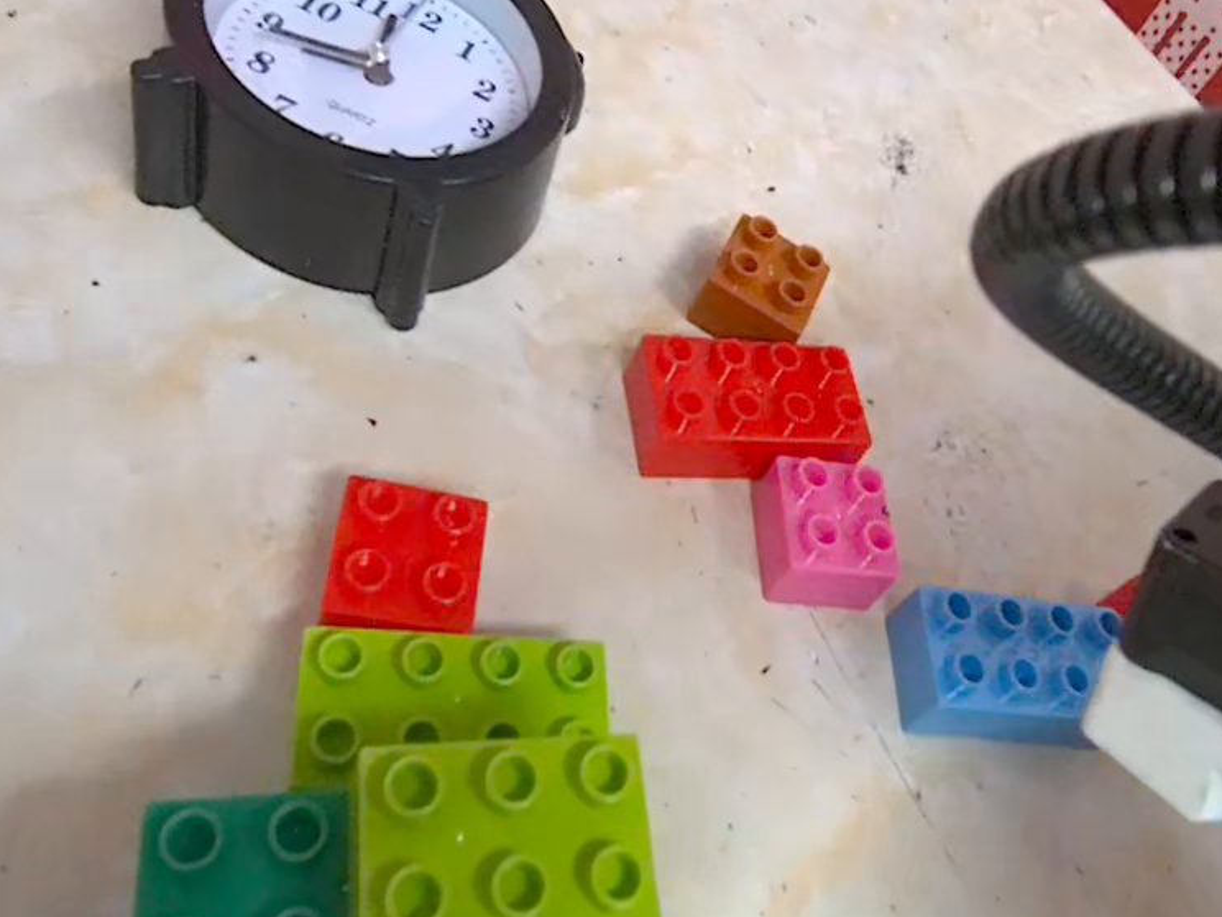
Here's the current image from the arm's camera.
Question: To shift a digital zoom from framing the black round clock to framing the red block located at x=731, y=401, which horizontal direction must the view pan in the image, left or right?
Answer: right

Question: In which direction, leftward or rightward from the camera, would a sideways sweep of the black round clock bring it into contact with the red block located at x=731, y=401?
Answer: rightward

